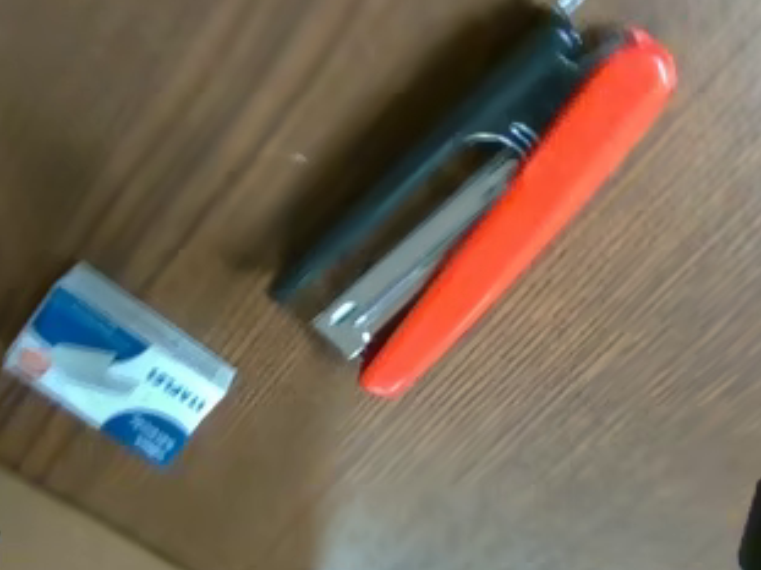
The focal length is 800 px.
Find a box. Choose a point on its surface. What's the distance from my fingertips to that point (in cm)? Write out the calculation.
Where the fingertips would meet: at (365, 509), depth: about 9.5 cm
Box: at (99, 353), depth: about 20.5 cm
Forward = object depth - fingertip depth = 20.5 - 9.5 = 11.0 cm
Right of the fingertips: about -6.9 cm
Down from the fingertips: about 0.0 cm
Straight-line distance = sqrt(forward^2 + right^2 + down^2) = sqrt(11.0^2 + (-6.9)^2 + 0.0^2) = 13.0 cm
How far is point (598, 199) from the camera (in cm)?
19.1
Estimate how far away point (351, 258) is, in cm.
19.7
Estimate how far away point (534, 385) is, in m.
0.213
